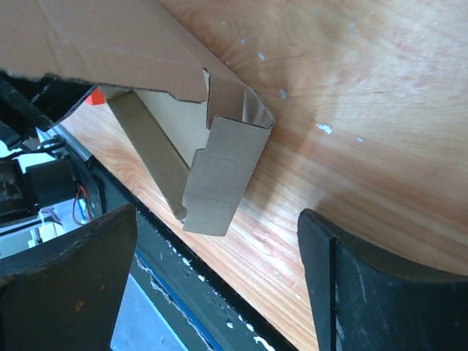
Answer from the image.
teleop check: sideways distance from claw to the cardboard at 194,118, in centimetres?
1.6 centimetres to the left

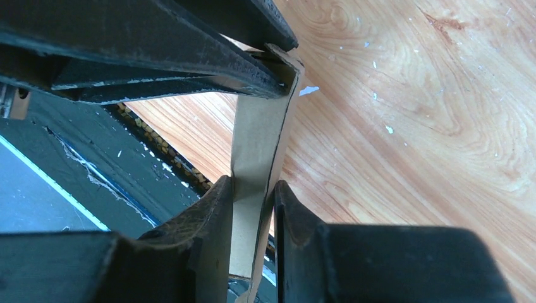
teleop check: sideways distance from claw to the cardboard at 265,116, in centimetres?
0.6 centimetres to the right

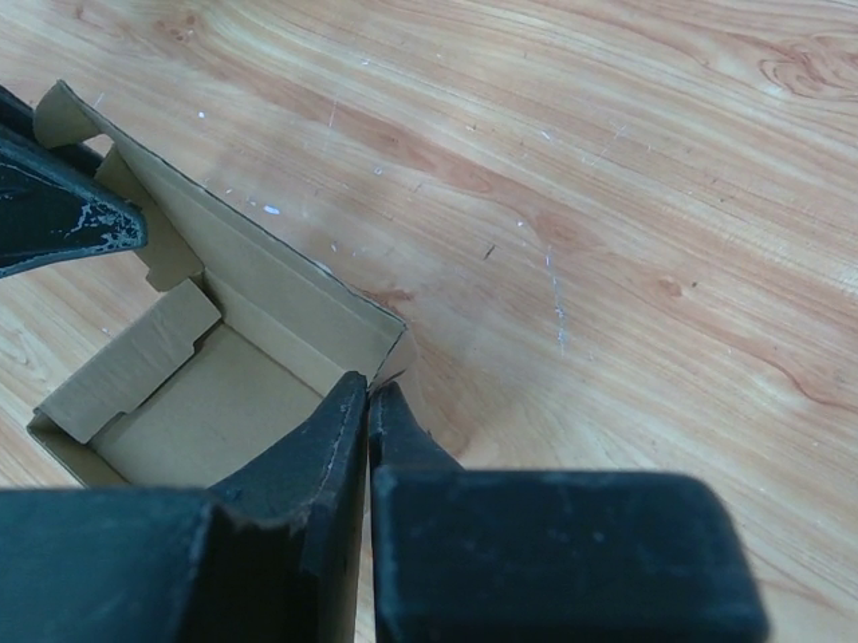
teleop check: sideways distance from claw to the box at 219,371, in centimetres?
7.1 centimetres to the left

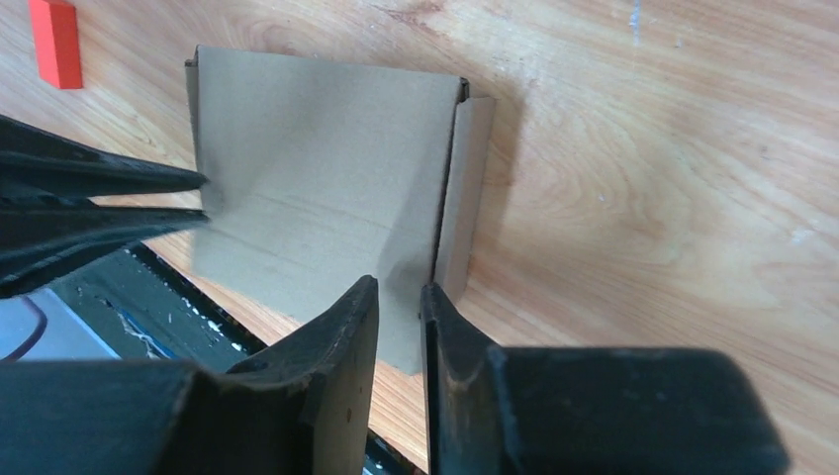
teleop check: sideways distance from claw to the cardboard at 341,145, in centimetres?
2.1 centimetres to the left

